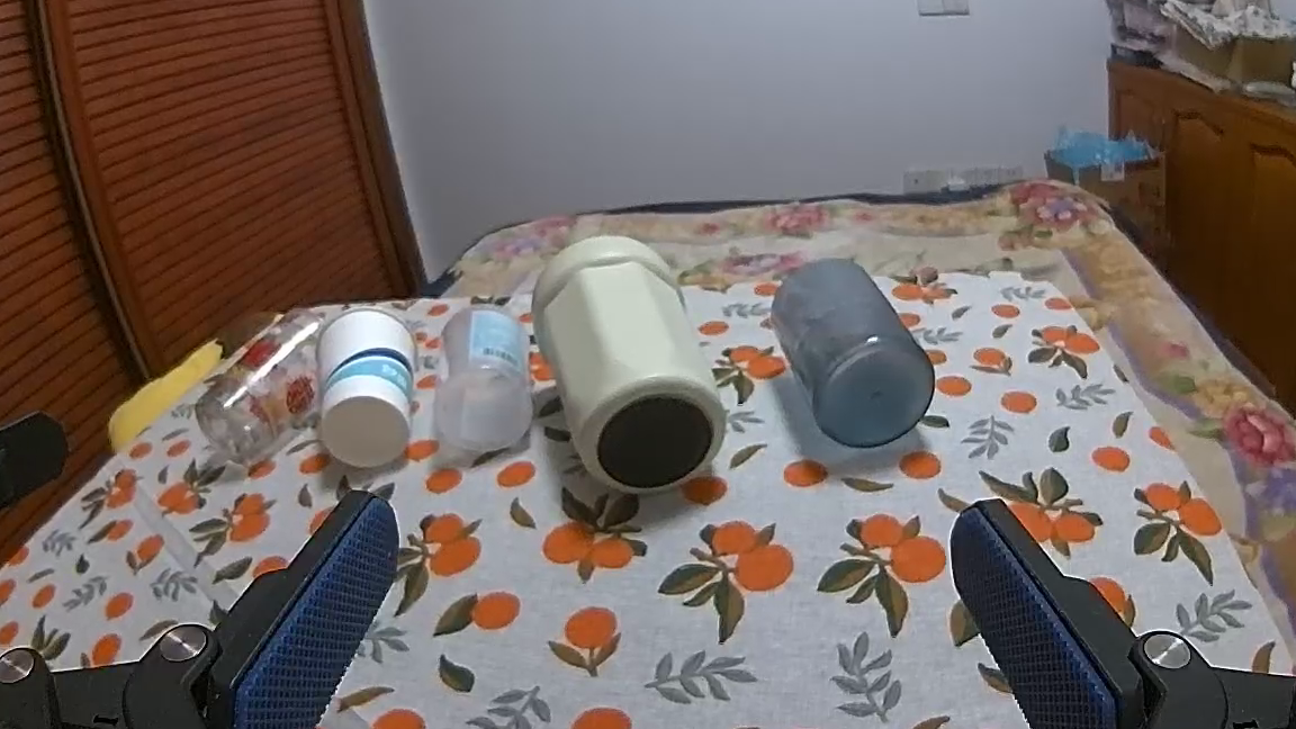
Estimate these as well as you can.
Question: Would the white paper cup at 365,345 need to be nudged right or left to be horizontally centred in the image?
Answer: Right

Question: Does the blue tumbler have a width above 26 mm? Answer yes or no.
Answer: Yes

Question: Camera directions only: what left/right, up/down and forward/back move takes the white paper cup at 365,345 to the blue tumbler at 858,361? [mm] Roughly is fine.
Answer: Right: 268 mm, down: 2 mm, back: 67 mm

